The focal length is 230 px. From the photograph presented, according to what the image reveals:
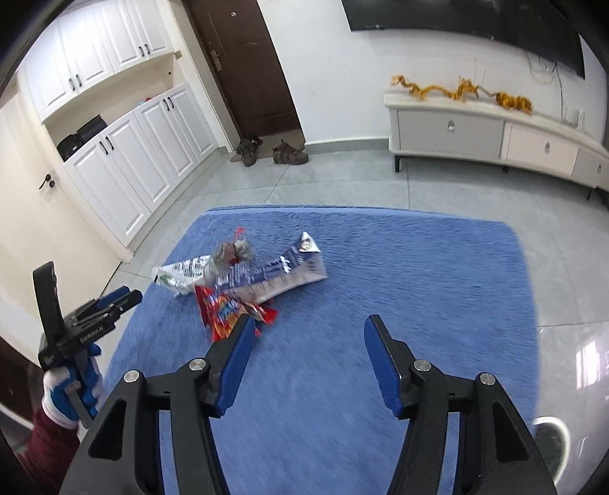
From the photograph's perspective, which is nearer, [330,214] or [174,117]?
[330,214]

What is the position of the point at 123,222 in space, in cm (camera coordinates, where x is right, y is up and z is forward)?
(-136.5, 26.8, 130.7)

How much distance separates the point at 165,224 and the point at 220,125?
1144 mm

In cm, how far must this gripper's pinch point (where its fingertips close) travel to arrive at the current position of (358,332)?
11.9

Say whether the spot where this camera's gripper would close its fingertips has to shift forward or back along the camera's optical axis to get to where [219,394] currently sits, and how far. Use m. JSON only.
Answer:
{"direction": "back", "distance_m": 0.063}

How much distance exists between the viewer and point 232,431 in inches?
7.34

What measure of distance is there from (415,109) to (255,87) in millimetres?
1603

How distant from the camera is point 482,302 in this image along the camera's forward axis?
0.674 ft

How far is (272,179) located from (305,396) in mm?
1455

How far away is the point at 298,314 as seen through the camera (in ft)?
0.861

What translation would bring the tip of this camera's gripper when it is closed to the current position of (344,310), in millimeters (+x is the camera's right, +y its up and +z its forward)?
(37, -19, 122)

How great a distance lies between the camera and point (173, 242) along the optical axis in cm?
134.9

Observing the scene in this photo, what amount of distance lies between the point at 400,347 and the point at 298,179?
1.398 meters

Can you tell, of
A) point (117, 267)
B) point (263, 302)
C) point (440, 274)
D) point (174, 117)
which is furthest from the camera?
point (174, 117)

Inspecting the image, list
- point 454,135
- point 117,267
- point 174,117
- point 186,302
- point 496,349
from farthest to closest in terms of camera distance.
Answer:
point 174,117, point 117,267, point 454,135, point 186,302, point 496,349

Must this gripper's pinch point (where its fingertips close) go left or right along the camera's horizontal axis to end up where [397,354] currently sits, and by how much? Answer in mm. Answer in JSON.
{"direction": "right", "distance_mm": 33}

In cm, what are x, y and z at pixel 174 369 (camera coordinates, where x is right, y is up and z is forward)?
(-17.8, -14.6, 24.9)

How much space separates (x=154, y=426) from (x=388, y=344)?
0.098 meters

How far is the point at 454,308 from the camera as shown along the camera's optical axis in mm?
214

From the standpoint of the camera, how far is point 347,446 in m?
0.159

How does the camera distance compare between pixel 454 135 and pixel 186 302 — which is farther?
pixel 454 135

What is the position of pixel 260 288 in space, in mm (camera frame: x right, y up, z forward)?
(-54, -32, 254)

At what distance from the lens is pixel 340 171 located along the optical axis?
4.308ft

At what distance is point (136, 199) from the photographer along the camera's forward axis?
1384mm

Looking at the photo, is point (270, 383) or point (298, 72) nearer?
point (270, 383)

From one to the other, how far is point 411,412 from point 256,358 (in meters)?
0.208

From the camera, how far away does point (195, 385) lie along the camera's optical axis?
2.54 inches
